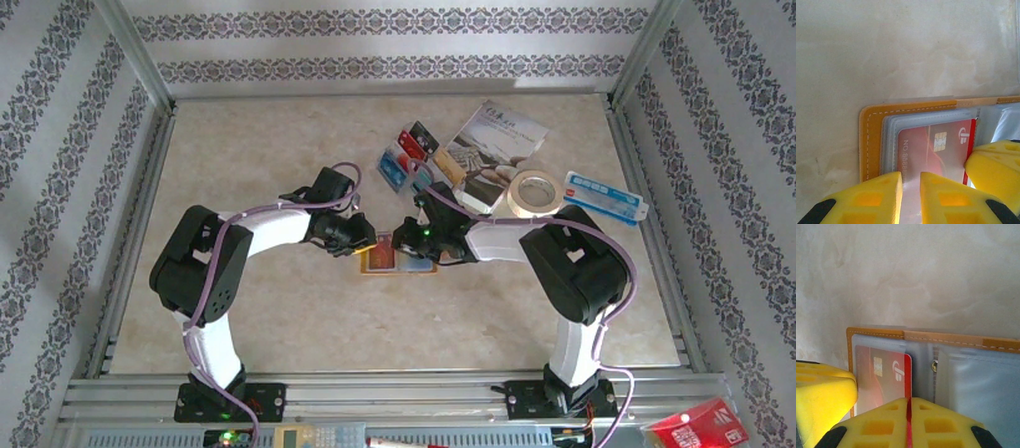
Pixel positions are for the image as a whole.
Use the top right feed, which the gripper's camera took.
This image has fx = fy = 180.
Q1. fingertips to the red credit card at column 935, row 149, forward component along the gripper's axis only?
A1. 1.5cm in the pointing direction.

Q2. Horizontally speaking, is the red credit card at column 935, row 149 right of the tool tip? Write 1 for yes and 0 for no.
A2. 1

